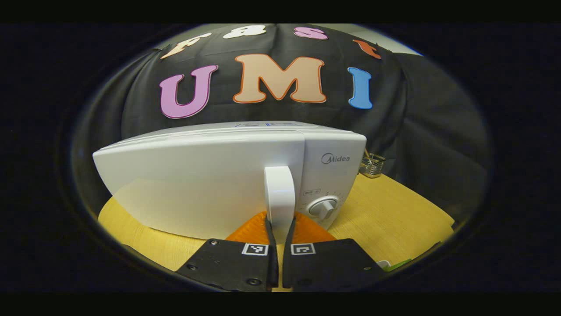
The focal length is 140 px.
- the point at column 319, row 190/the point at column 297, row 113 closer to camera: the point at column 319, row 190
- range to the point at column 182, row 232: 15.4cm
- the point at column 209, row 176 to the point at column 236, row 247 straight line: 7.3cm
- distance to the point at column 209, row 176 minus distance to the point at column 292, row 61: -30.4cm
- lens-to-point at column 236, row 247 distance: 6.7cm
